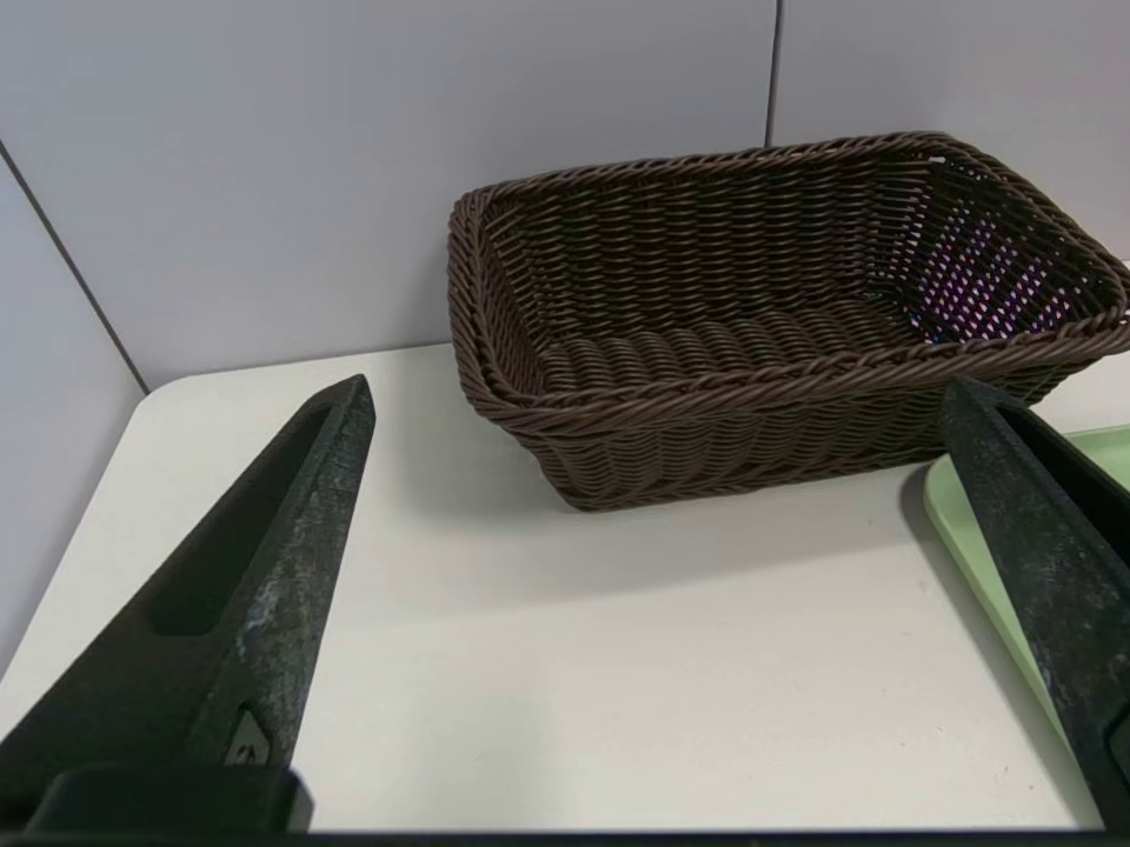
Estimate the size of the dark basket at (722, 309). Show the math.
Actual size ≈ 29.3 cm
Edges: (457, 356), (1124, 269)
Size in pixels = √((1124 - 457)² + (356 - 269)²) = 673 px
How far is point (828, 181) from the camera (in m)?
0.441
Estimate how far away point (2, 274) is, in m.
0.376
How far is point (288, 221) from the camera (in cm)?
43.0
